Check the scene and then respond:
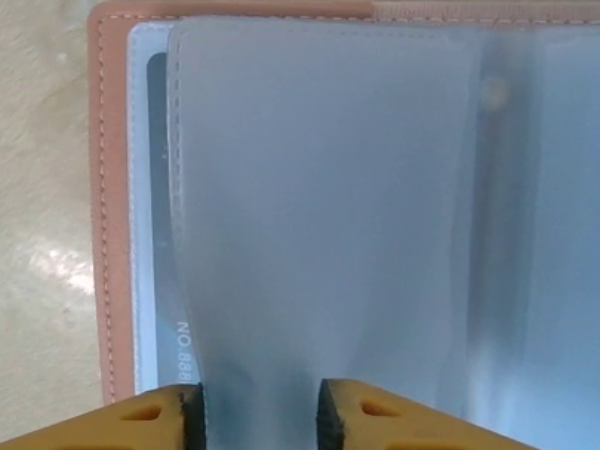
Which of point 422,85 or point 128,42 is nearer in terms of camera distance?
point 422,85

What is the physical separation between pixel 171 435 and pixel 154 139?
55 millimetres

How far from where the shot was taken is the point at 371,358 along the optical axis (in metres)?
0.10

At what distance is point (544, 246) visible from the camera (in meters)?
0.10

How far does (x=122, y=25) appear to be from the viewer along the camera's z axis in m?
0.12

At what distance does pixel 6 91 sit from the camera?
12.8 cm

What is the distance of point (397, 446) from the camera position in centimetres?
7.2

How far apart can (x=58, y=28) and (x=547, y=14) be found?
3.90 inches

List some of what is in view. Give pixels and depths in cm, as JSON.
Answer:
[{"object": "open card holder", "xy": [107, 216], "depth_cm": 13.1}]

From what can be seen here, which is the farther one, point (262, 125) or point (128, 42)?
point (128, 42)

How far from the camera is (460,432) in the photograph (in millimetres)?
76

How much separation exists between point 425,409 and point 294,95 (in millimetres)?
51

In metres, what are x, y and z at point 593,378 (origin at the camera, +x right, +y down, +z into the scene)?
(0.049, 0.026, 0.103)

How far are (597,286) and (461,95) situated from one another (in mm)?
38

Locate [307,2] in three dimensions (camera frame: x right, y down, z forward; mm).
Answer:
(1, -44, 113)

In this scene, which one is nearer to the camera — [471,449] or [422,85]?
[471,449]

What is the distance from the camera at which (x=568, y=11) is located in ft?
0.35

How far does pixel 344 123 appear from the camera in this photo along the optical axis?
0.09 metres
